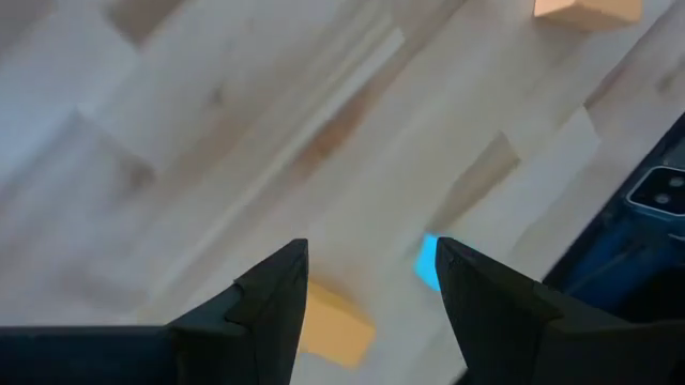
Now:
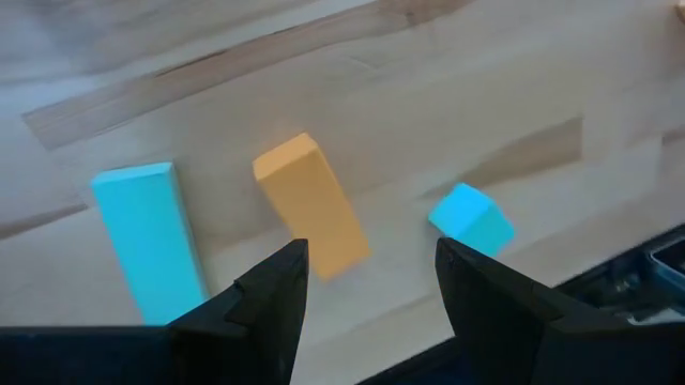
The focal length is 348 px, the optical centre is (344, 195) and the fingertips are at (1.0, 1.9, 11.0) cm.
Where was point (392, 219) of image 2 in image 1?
[387, 287]
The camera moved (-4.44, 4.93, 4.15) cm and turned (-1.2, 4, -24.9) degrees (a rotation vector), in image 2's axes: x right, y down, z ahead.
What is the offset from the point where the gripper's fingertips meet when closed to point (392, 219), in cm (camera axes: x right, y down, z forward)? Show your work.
Same point in image 1: (387, 287)
Lens distortion: small
Without the rotation = (387, 287) rotated by (1.2, -4, 24.9) degrees = (322, 284)
Disparity in x = 322 − 392 = -70 px
Pixels from centre = 322 − 344 = -22 px
Depth = (focal length × move right − pixels from centre × move ahead) / disparity = (348 × (-4.44) − (-22) × 4.15) / (-70) = (-1545.12 − (-91.3)) / (-70) = -1453.82 / (-70) = 20.8 cm
Right of the camera = (x − centre x) × depth / focal length = (392 − 344) × 20.8 / 348 = 2.9 cm
Down from the camera = (y − centre y) × depth / focal length = (219 − 195) × 20.8 / 348 = 1.4 cm
Offset = (right, down, depth) − fingertips = (2.9, 1.4, 20.8) − (1.0, 1.9, 11.0) = (1.9, -0.5, 9.8) cm
Would closing now pinch that exact spot? no
